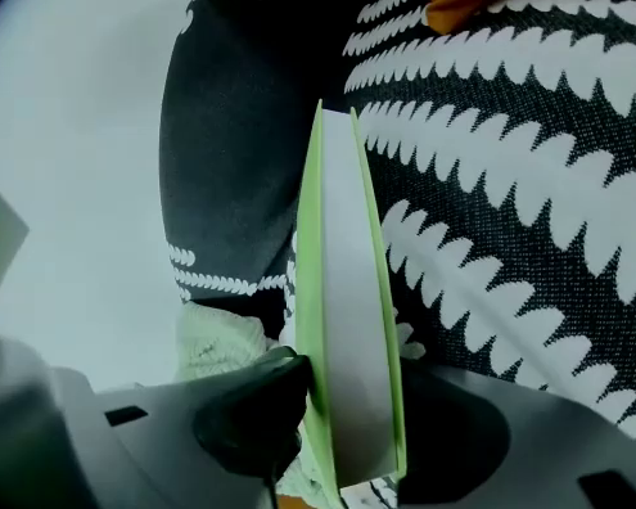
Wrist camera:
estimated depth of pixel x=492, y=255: 7 cm.
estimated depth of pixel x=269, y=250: 43 cm.
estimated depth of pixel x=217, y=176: 34 cm.
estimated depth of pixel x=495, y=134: 6 cm.
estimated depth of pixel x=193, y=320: 45 cm.
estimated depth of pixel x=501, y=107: 6 cm.
